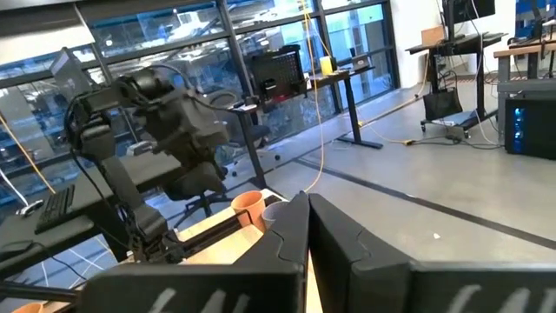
Operator: Depth of the spot at (22,250) from the viewer in m?
Robot: Roughly 0.90 meters.
Operator: The spot at (530,251) is how far from the camera in m?
Robot: It's about 1.51 meters away.
Operator: the camera and the spot at (278,24) less than 6.8 meters apart?
Robot: Yes
Operator: camera to the spot at (280,165) distance pls
Give it in m.
Robot: Around 3.51 meters.
Operator: What depth would a depth sensor at the camera report for the spot at (392,138) in m?
Robot: The depth is 3.41 meters.
Operator: Depth estimate for the spot at (28,170), please. Give it in m.
Robot: It's about 2.92 meters away.
